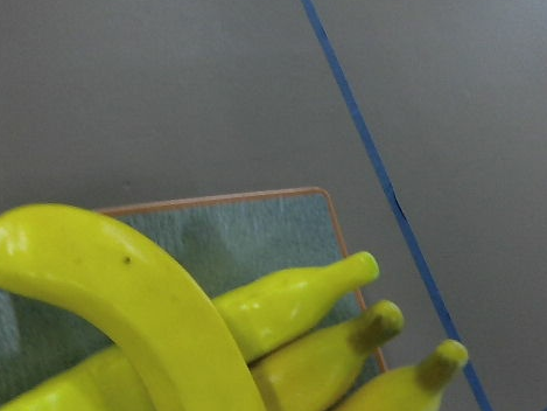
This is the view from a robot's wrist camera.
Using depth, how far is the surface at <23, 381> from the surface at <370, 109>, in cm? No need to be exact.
approx. 32 centimetres
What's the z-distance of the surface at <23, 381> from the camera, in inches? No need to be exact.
approx. 9 inches
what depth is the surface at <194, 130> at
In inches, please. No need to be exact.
approx. 14 inches
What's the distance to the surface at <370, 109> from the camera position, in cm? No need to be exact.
approx. 44 centimetres
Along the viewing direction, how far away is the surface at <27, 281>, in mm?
approx. 192 millimetres
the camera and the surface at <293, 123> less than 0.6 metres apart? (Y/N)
Y
